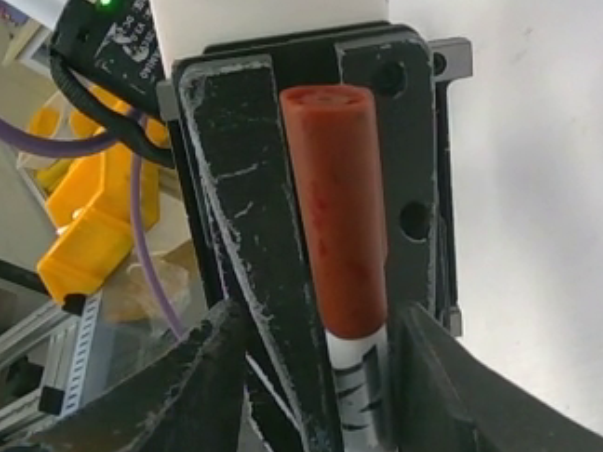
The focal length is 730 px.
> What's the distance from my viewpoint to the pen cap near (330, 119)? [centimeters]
9 cm.
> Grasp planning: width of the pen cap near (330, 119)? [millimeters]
11 mm.
